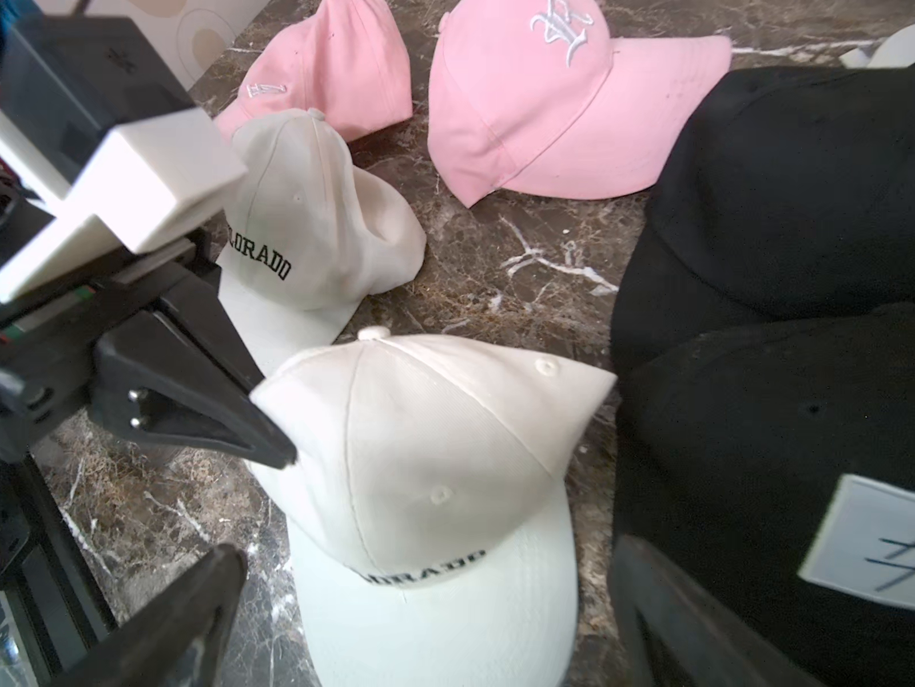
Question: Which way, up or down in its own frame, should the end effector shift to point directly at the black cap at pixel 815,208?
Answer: Up.

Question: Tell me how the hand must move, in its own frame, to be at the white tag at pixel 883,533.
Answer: Right 16.0 cm / down 3.0 cm / forward 3.2 cm.

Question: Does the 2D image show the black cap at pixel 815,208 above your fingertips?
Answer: Yes.

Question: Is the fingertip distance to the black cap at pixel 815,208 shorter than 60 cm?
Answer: Yes.

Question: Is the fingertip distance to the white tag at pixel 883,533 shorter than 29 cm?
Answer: Yes.

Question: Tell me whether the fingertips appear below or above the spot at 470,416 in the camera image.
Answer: Below.

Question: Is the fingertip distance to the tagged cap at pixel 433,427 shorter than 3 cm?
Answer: No.

